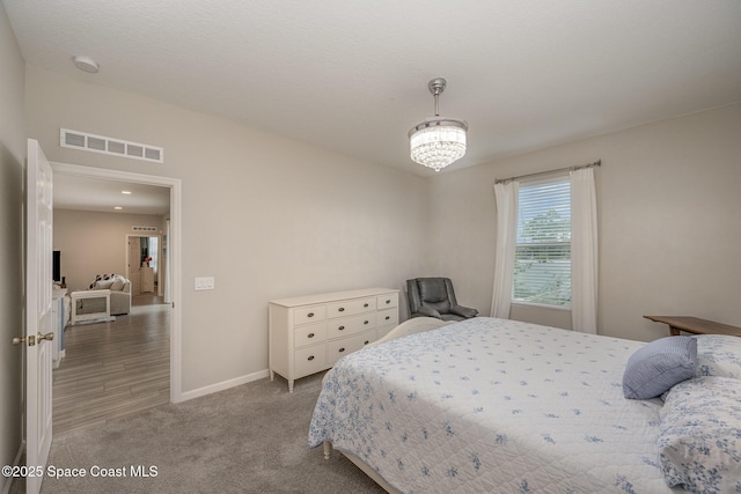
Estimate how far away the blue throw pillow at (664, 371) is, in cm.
144.0
